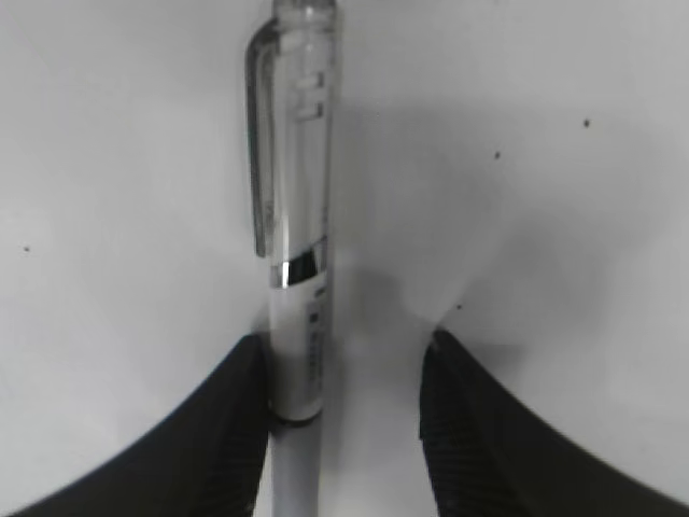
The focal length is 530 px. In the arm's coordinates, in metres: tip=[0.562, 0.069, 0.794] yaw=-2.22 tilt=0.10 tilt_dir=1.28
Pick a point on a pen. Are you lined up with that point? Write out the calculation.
Pen: at (298, 270)
Where the gripper would land: (341, 348)
Error right in the image ≈ -0.008 m
Error up in the image ≈ 0.025 m
Image right, in the arm's axes = (cos(yaw), sin(yaw)) = (cos(-2.22), sin(-2.22)) = (-0.605, -0.797)
Image up, in the arm's axes = (-sin(yaw), cos(yaw)) = (0.797, -0.605)
Move = error right × image right + error up × image up = -0.008 × (-0.605, -0.797) + 0.025 × (0.797, -0.605) = (0.025, -0.009) m
Goal = tip + move = (0.562, 0.069) + (0.025, -0.009) = (0.587, 0.060) m
Length of the move = √(0.025² + (-0.009)²) = 0.027 m
Lined up (within 0.02 m)? 0.027 ≥ 0.02, so no
